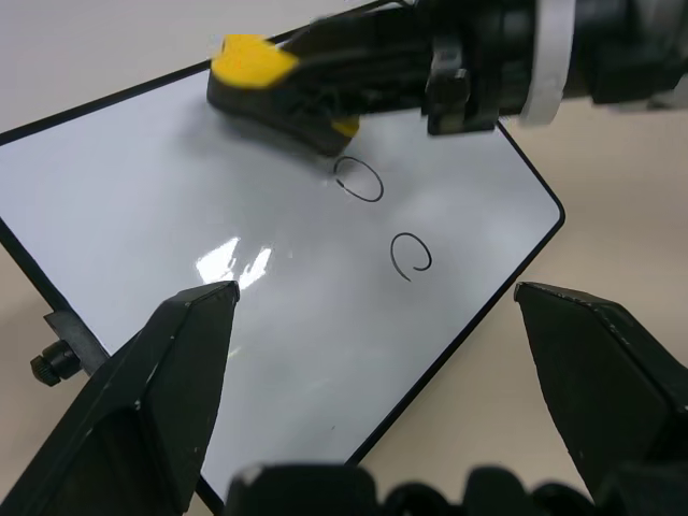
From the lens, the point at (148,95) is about 20 centimeters away.
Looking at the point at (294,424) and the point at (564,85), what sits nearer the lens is the point at (564,85).
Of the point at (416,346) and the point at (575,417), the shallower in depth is the point at (575,417).
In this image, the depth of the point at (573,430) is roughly 8 centimeters.
